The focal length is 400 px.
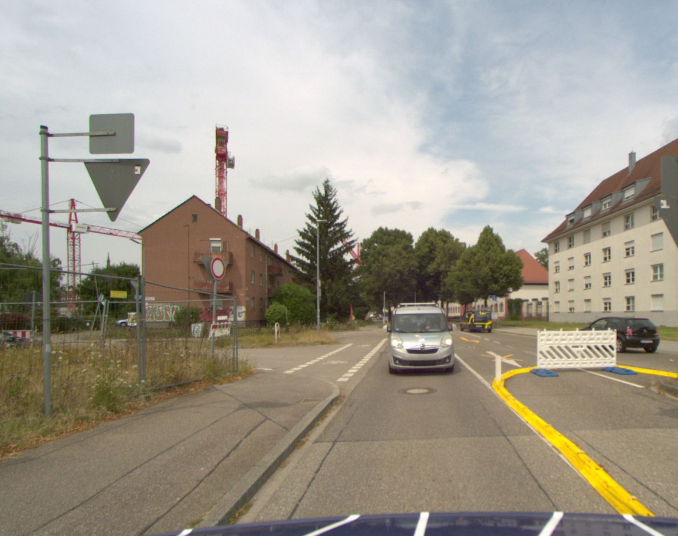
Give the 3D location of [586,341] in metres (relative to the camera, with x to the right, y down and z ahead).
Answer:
(6.27, 1.81, 8.84)

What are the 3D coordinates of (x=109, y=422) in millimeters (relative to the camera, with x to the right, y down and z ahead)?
(-3082, 2168, 6091)

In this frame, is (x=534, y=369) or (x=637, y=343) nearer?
(x=534, y=369)

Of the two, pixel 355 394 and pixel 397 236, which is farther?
pixel 397 236

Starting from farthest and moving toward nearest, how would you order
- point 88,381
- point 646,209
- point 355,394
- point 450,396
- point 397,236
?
point 397,236
point 646,209
point 355,394
point 450,396
point 88,381

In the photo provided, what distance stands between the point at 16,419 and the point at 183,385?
112 inches

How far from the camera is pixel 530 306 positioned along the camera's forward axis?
67.2 m

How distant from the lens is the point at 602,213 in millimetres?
39100

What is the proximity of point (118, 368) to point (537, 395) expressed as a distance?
750 centimetres

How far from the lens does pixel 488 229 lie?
41.8m

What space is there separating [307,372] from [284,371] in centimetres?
83

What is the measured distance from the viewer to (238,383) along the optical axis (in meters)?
9.53

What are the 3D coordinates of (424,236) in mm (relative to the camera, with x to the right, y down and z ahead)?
(16509, -6019, 73859)

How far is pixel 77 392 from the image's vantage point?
634cm

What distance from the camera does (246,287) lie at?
41720mm

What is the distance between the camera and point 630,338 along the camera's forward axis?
41.8 feet

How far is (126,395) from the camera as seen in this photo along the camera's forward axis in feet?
22.0

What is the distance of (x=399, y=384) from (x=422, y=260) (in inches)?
2569

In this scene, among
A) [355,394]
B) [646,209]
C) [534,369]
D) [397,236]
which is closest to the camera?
[355,394]

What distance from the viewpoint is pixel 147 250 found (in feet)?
140

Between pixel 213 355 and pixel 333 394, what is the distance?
322 centimetres

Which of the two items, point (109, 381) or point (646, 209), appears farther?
point (646, 209)

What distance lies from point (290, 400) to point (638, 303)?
37930 mm
